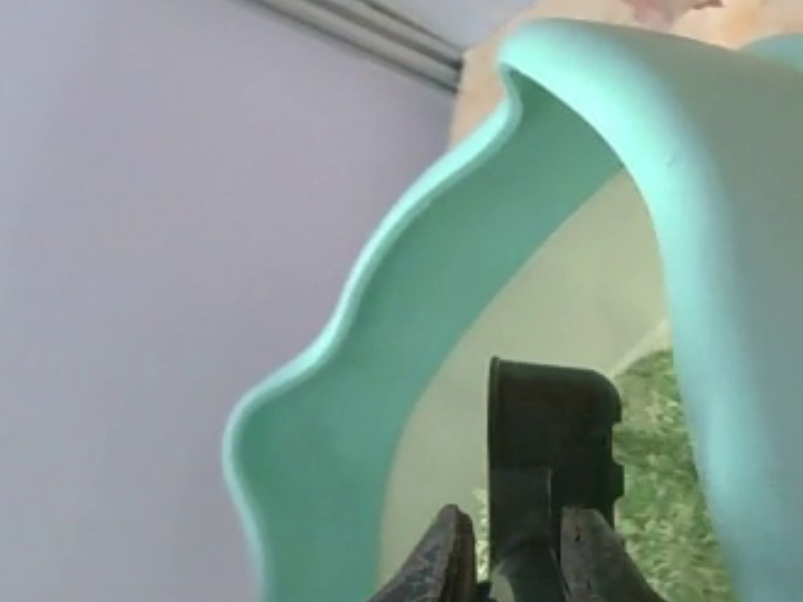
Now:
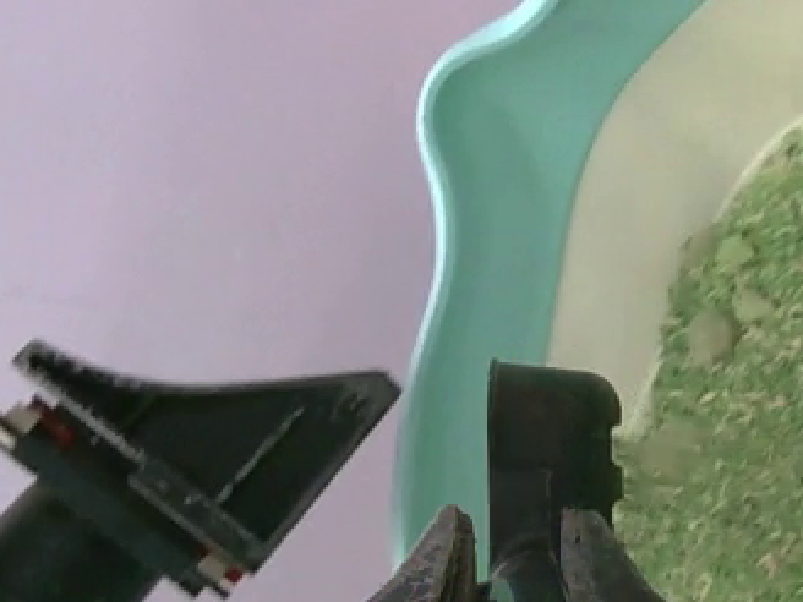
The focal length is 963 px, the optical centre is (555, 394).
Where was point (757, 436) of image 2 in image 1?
out of view
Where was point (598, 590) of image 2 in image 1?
on the gripper
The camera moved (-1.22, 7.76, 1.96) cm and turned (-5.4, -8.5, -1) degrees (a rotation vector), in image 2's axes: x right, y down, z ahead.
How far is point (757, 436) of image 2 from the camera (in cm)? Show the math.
In image 1: out of view, so can't triangulate
Depth by eye ≈ 39.0 cm
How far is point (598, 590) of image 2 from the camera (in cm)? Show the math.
In image 1: it moves with the camera, so can't triangulate
Depth by eye ≈ 10.6 cm
